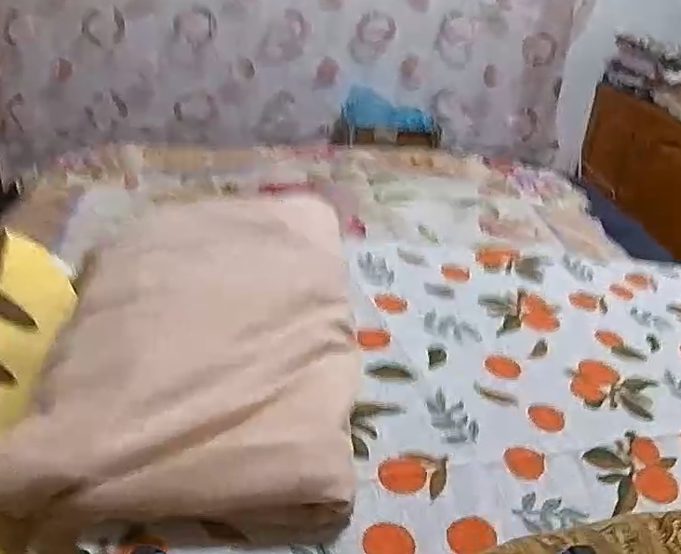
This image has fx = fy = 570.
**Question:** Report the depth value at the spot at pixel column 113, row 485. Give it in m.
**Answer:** 0.18 m.

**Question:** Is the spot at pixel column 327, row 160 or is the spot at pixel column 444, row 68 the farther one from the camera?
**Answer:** The spot at pixel column 444, row 68.

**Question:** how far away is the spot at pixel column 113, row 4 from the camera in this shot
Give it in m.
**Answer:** 1.72 m.

